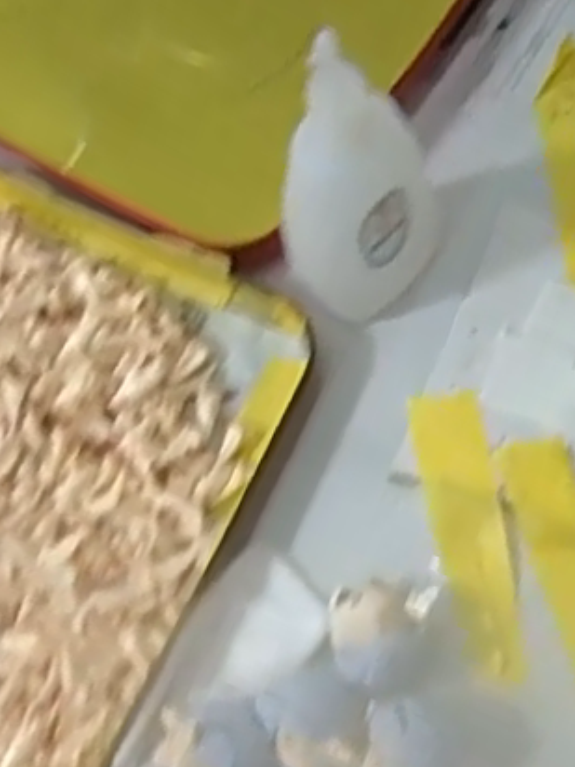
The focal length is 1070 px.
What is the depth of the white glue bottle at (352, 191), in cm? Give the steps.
Edge pixels: (324, 27), (362, 321)
Actual size ≈ 7.7 cm
Size in pixels = √((362 - 324)² + (321 - 27)²) = 296 px
Distance from the camera = focal length × actual size / size in pixels = 1070 × 7.7 / 296 = 27.8 cm
